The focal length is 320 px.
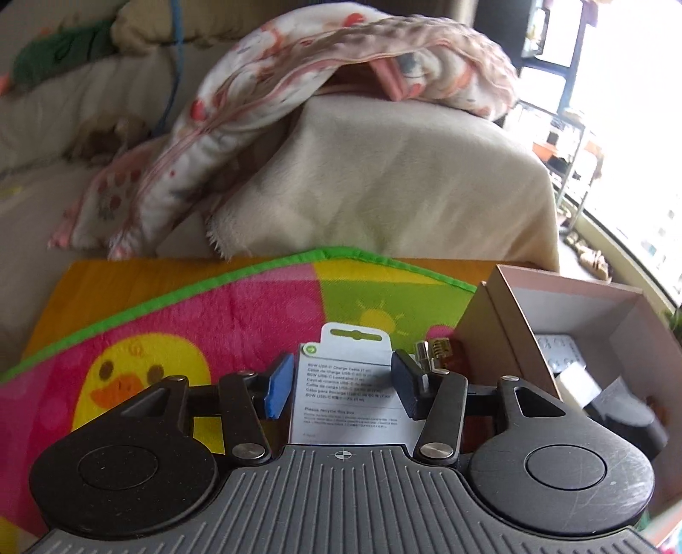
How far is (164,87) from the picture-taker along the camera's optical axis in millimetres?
590

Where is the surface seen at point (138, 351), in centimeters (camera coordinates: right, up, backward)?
(-12.6, -4.4, -16.5)

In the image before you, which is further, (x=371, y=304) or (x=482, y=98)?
(x=482, y=98)

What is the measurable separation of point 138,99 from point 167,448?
867 mm

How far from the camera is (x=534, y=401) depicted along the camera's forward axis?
7.5 centimetres

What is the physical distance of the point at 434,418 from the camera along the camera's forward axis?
74 mm

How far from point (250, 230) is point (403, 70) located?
18.2 centimetres

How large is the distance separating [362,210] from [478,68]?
0.20 metres

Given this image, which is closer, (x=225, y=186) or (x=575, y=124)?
(x=225, y=186)

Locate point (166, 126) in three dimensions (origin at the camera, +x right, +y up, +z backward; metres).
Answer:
(-0.442, 0.388, -0.644)

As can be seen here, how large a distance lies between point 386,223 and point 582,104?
8.124 ft

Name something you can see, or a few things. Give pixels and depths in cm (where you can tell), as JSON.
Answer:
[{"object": "white cable box", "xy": [348, 384]}, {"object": "play mat", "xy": [213, 315], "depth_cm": 19.9}]

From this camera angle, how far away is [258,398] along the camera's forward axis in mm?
92

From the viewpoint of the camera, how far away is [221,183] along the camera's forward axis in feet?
0.89

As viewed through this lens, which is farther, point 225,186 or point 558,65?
point 558,65

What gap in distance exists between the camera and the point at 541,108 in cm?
164.7

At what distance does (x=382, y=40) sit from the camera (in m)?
0.20

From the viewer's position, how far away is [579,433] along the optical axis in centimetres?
5.5
